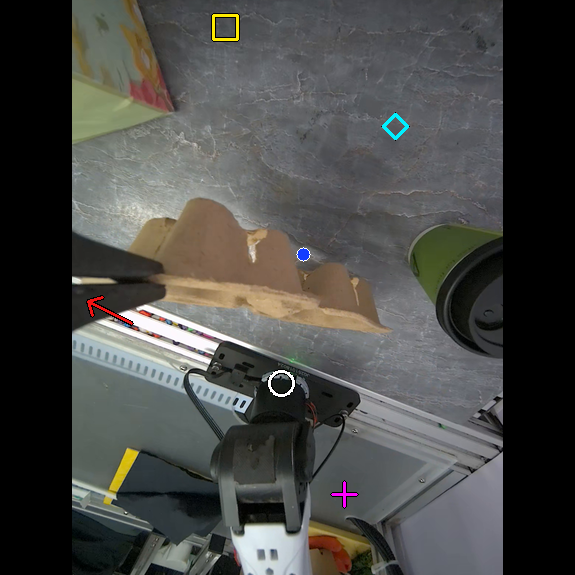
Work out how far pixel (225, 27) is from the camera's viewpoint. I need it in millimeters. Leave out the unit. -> 191
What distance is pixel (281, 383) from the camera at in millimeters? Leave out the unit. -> 319
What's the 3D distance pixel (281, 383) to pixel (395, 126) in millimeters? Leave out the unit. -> 299
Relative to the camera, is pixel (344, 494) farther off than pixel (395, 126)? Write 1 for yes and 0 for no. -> 1
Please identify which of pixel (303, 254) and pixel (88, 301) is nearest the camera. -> pixel (88, 301)
